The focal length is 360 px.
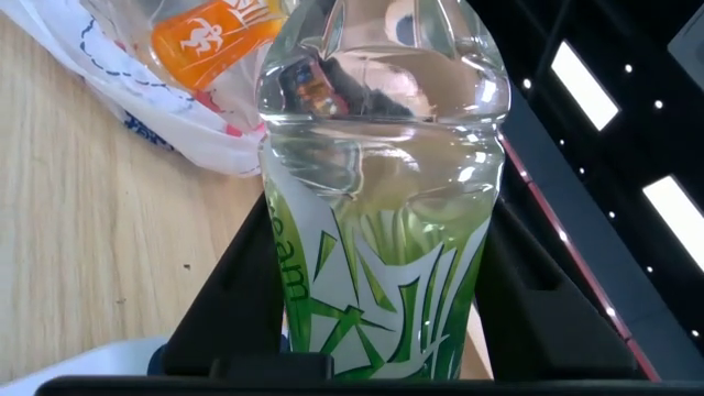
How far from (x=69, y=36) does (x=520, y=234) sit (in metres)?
0.28

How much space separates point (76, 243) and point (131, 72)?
0.13 m

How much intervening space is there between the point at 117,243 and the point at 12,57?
0.402ft

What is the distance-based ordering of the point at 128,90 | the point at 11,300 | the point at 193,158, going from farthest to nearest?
the point at 193,158
the point at 128,90
the point at 11,300

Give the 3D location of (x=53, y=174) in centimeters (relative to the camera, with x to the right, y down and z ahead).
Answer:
(-16.5, -1.2, 19.5)

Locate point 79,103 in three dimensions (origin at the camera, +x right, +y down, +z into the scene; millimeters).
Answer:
(-181, -61, 236)

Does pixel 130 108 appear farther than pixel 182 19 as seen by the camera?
No

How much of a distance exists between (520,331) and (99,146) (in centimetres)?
26.7

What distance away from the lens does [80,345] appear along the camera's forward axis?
0.549 feet

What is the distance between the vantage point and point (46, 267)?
170 mm

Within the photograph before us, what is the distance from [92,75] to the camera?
22.6 cm

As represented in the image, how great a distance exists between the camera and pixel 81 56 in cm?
22.5

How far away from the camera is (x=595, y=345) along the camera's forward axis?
6.5 cm

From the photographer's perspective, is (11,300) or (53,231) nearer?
(11,300)

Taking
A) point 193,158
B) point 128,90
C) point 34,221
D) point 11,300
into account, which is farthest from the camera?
point 193,158

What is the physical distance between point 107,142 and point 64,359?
14.5 centimetres

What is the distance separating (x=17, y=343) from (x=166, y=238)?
114mm

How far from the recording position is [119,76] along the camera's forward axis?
0.781ft

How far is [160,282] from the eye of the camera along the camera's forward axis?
23.1 centimetres

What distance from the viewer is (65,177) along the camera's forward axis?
201 millimetres

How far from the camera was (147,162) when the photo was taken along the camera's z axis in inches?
10.83

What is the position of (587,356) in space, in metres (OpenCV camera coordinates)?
(0.042, 0.029, 0.063)

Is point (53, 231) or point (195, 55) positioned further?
point (195, 55)
